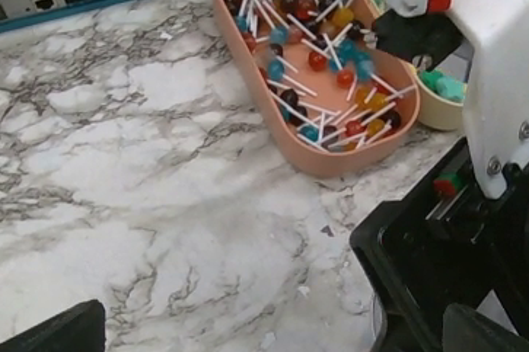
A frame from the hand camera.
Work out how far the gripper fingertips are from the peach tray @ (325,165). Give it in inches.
Approximately 9.9 inches
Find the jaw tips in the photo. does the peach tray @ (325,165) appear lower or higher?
Higher
